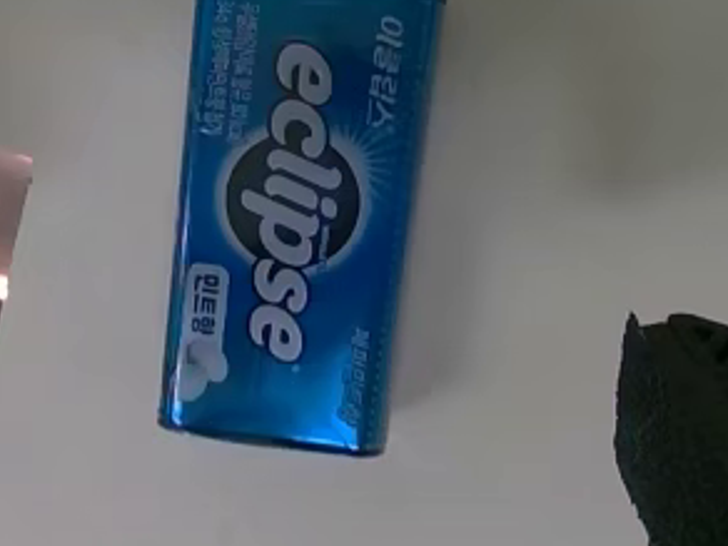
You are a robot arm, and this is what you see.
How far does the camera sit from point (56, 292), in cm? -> 18.7 centimeters, roughly.
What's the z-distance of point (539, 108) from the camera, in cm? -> It's 17.4 centimeters away.
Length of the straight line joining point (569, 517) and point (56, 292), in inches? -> approx 4.2 inches
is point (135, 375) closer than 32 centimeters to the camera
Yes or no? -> yes
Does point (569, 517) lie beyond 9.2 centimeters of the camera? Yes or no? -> yes
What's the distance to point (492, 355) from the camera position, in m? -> The camera is 0.183 meters from point (492, 355).
